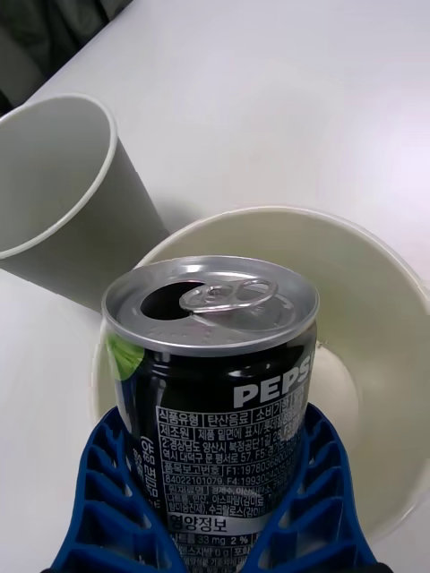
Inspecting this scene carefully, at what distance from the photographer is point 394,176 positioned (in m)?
0.47

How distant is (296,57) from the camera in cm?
64.3

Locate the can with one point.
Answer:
(210, 358)

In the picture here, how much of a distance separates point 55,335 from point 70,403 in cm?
11.0

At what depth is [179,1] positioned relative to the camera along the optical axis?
879 millimetres

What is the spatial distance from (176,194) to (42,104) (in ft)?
0.81

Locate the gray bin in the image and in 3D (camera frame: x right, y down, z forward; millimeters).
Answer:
(64,178), at (-180, -136, 428)

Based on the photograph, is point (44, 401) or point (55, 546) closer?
point (55, 546)

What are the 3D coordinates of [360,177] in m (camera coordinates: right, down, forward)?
(0.206, -0.154, 0.483)

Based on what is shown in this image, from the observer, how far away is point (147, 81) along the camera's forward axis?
0.74 m

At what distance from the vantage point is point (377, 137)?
0.51m

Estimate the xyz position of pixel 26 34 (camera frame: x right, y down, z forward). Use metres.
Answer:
(-0.538, -0.742, 1.013)

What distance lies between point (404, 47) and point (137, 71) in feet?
1.74

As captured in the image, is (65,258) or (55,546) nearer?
(65,258)

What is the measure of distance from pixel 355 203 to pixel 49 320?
47.5 cm

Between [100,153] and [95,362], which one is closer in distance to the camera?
[95,362]

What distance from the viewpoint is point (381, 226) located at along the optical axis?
0.44m

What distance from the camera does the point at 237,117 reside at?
609 millimetres

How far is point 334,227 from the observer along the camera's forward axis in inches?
9.18
